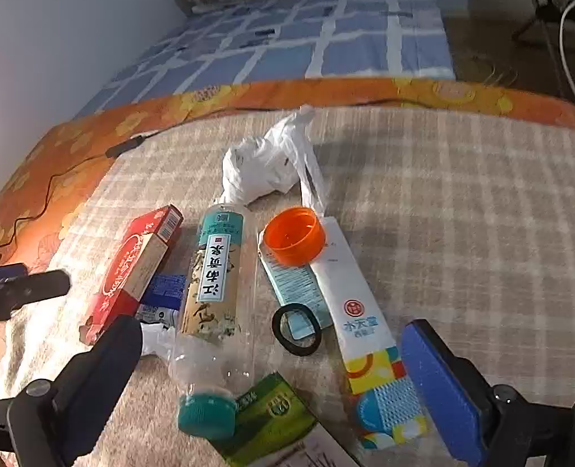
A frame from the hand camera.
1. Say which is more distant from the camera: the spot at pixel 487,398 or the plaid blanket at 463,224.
The plaid blanket at 463,224
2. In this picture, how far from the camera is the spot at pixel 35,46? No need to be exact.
67 cm
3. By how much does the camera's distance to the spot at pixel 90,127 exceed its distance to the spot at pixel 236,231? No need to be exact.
39 cm
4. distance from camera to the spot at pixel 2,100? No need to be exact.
62 cm
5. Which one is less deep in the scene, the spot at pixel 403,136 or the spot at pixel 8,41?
The spot at pixel 403,136
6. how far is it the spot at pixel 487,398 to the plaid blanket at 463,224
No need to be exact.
23 cm
